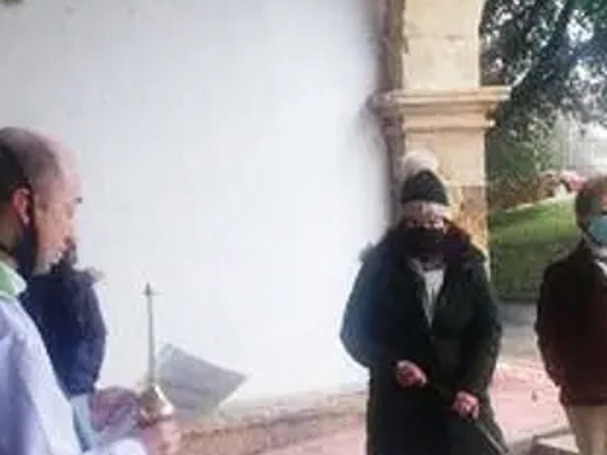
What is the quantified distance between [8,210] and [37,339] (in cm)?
19

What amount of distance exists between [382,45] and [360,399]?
178 centimetres

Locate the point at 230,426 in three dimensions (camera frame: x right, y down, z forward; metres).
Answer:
(-0.34, 0.94, 6.96)

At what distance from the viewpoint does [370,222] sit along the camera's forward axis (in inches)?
296

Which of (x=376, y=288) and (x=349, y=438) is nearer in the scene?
(x=376, y=288)

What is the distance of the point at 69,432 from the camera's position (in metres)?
2.07

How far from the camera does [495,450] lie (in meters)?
4.47

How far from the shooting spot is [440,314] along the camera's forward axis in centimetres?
448

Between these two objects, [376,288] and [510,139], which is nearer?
[376,288]

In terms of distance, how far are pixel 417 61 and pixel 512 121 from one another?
604 centimetres

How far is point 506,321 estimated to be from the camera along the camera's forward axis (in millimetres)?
11197

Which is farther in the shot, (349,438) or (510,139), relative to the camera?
(510,139)

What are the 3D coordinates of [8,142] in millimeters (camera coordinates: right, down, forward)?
(-419, -120, 2109)

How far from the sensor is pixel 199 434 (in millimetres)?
6859

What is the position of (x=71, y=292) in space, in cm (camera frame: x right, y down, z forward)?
(-74, 21, 472)

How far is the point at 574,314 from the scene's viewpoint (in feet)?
15.2

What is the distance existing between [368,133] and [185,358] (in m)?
4.90

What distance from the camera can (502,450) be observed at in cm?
452

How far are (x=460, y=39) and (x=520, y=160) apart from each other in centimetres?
657

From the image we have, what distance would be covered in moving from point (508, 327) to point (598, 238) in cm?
635

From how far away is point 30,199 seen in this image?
211 centimetres

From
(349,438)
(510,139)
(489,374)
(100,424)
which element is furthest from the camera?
(510,139)

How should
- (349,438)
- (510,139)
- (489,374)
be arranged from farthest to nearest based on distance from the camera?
1. (510,139)
2. (349,438)
3. (489,374)
